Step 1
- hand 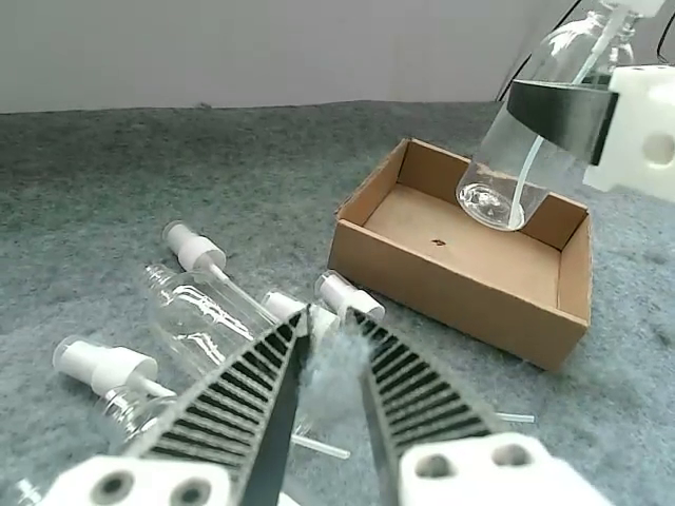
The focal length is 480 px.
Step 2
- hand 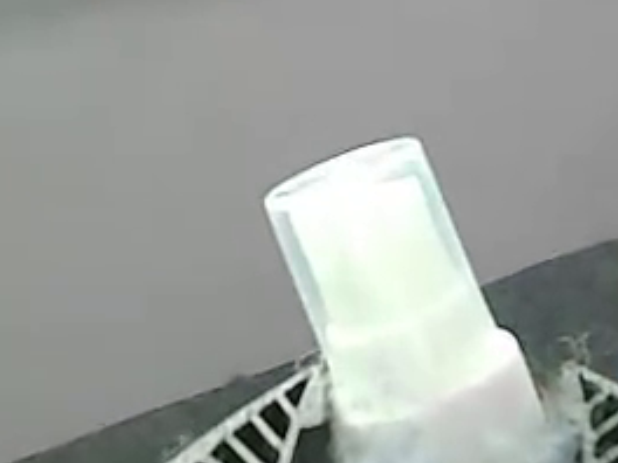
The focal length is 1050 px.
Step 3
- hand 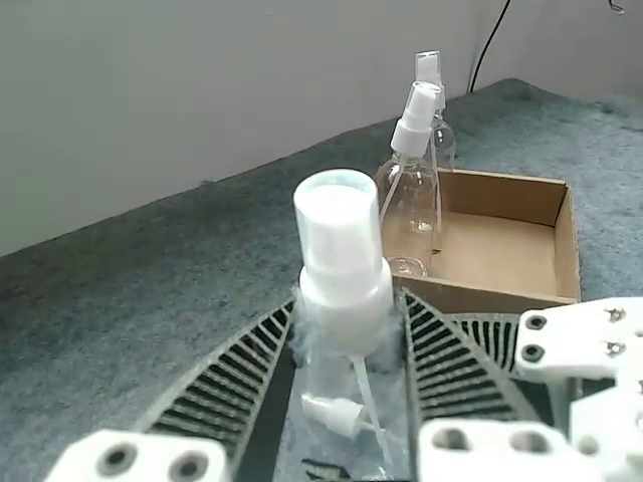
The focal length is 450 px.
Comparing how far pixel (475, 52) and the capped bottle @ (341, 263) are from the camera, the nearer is the capped bottle @ (341, 263).
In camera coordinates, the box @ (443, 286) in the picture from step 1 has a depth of 27.8 centimetres.
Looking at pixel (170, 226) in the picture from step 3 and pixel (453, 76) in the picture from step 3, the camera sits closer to pixel (170, 226) in the picture from step 3.
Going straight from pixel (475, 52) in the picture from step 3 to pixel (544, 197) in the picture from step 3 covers 40.9 centimetres.
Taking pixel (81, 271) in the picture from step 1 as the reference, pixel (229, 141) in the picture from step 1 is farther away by 14.7 centimetres.
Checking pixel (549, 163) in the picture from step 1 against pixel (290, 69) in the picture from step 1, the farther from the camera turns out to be pixel (290, 69) in the picture from step 1.
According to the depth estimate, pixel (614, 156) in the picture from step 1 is 15.6 centimetres from the camera.
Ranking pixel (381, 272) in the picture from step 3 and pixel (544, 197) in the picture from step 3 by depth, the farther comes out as pixel (544, 197) in the picture from step 3.
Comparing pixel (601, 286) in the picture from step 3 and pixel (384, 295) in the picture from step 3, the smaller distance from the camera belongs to pixel (384, 295) in the picture from step 3.
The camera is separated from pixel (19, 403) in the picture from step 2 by 49.3 centimetres.
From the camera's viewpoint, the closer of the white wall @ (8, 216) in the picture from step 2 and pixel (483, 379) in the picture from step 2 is pixel (483, 379) in the picture from step 2.
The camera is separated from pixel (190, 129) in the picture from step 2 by 47.3 centimetres.
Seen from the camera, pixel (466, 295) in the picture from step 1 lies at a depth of 27.5 centimetres.
